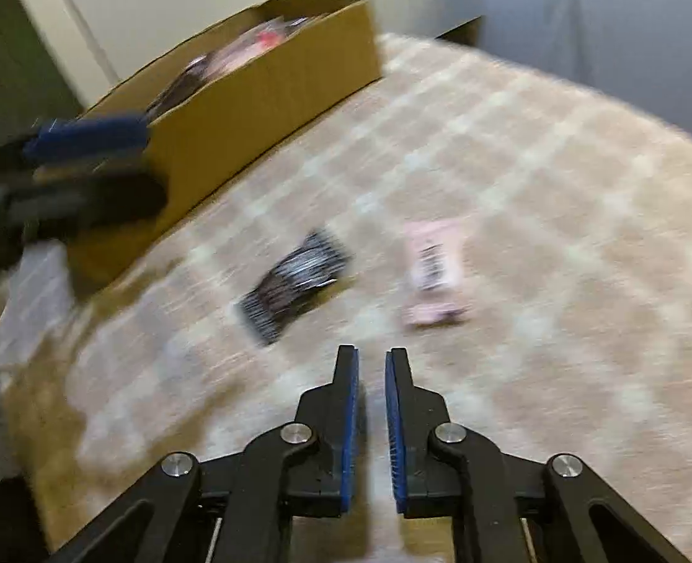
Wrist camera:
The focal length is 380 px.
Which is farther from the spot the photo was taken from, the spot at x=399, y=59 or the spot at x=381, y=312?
the spot at x=399, y=59
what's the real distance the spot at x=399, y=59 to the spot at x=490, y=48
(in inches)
20.9 in
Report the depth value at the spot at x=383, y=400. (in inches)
5.2 in
